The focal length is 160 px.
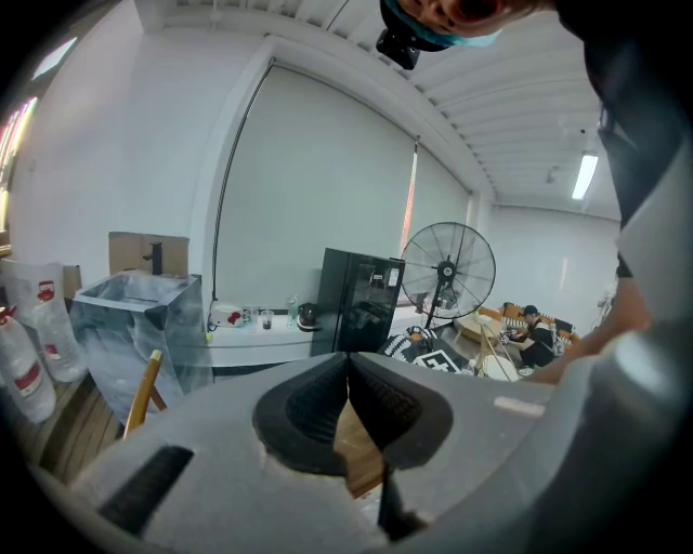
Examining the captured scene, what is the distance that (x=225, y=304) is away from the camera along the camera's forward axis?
988mm

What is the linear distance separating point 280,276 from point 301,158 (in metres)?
0.949

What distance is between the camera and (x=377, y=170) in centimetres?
145.8

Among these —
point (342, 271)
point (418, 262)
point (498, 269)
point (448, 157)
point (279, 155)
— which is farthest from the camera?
point (498, 269)

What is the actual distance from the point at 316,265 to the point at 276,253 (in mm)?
345

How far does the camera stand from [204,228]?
73.9 cm

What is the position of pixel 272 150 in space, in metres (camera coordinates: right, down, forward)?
(-0.552, -0.906, 0.986)

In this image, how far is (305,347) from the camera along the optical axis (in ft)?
4.140

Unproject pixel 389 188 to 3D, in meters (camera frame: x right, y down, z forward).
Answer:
(0.445, -0.880, 1.575)

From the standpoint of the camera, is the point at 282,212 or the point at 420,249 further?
the point at 420,249

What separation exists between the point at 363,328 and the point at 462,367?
608mm

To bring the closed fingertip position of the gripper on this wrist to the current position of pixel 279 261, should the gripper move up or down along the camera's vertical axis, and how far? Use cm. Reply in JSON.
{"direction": "up", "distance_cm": 14.1}

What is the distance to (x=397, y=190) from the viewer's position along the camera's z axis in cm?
164.1

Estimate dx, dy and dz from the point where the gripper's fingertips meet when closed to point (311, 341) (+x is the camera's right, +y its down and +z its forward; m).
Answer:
(-0.300, 0.515, 1.161)

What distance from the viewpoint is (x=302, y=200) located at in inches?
46.94

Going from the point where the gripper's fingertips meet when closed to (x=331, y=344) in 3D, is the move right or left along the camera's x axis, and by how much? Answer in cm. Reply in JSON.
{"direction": "left", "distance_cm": 9.7}

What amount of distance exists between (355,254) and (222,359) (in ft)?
3.944

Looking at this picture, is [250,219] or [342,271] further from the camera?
[250,219]

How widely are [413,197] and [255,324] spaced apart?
2076 mm

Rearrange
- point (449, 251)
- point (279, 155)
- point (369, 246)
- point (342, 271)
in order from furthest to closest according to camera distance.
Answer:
point (369, 246)
point (449, 251)
point (279, 155)
point (342, 271)

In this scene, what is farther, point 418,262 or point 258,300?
point 418,262

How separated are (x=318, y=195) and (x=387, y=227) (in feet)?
2.595

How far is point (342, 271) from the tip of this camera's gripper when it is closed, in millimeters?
762

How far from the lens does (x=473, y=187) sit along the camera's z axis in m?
2.461

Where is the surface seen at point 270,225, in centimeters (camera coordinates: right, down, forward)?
(-56.5, -34.8, 111.8)

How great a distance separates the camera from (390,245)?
5.703 ft

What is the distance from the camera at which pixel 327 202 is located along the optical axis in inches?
50.98
